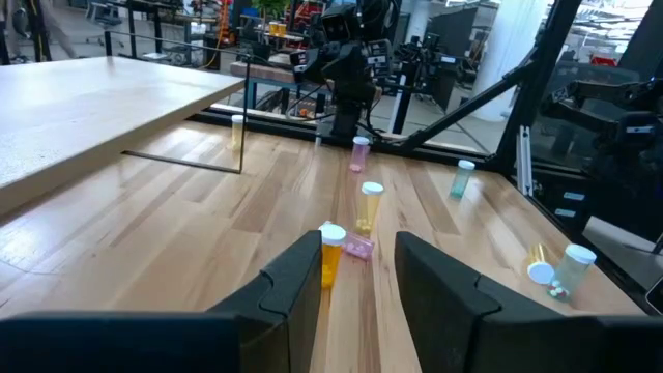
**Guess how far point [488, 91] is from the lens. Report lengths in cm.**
70.2cm

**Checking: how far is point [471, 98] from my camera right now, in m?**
0.717m

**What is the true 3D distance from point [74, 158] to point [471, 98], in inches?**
28.1in

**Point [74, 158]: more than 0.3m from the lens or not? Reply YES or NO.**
NO

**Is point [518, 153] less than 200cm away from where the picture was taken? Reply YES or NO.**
YES

